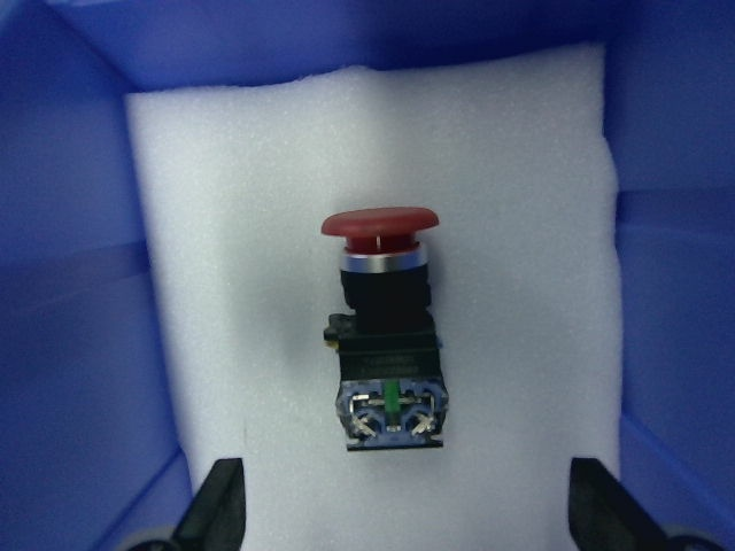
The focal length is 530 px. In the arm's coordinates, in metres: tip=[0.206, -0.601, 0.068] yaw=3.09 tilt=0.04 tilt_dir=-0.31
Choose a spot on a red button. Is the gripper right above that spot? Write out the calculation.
Red button: pixel (373, 230)
Going straight down, the gripper lands at: (410, 446)
Gap right in the image ≈ -0.010 m
Gap up in the image ≈ 0.072 m
Image right, in the arm's axes = (cos(yaw), sin(yaw)) = (cos(3.09), sin(3.09)) = (-0.999, 0.052)
Image up, in the arm's axes = (-sin(yaw), cos(yaw)) = (-0.052, -0.999)
Move = gap right × image right + gap up × image up = -0.010 × (-0.999, 0.052) + 0.072 × (-0.052, -0.999) = (0.006, -0.072) m
Goal = tip + move = (0.206, -0.601) + (0.006, -0.072) = (0.212, -0.673) m
Distance to move = √(0.006² + (-0.072)²) = 0.072 m
Lined up (within 0.02 m)? 0.072 ≥ 0.02, so no
